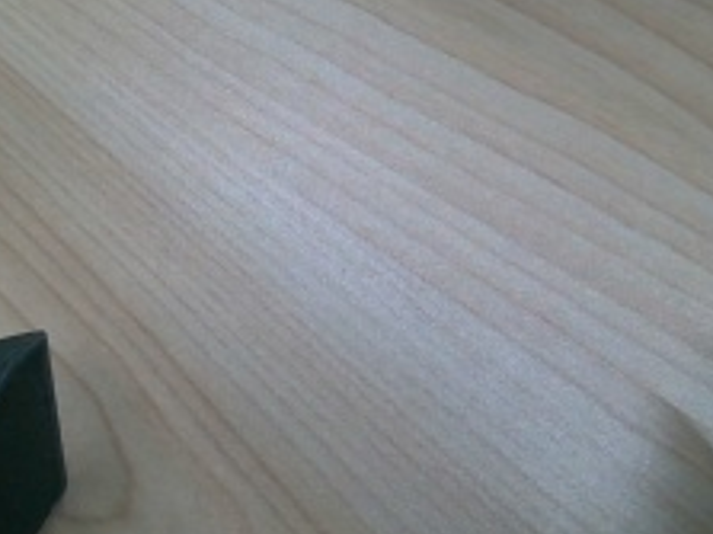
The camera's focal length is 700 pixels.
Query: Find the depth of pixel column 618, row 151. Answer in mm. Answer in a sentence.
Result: The z-distance from the camera to pixel column 618, row 151 is 134mm.
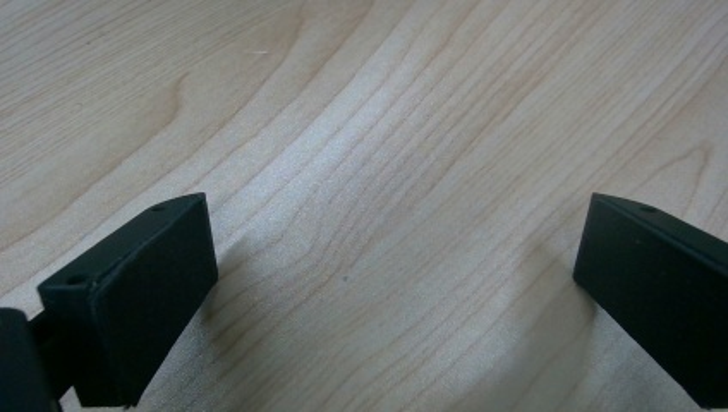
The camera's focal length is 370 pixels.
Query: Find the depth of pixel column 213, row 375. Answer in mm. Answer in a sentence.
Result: The z-distance from the camera to pixel column 213, row 375 is 91mm.
